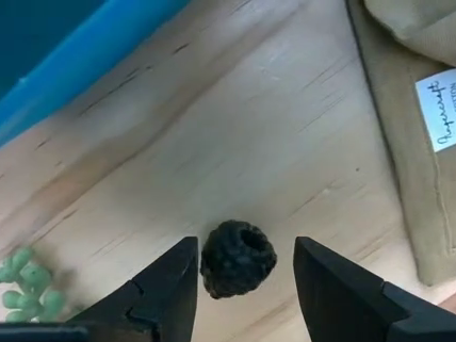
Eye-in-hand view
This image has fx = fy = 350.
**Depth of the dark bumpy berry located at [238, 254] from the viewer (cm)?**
11 centimeters.

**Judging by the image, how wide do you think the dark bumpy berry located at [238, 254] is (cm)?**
3 centimeters.

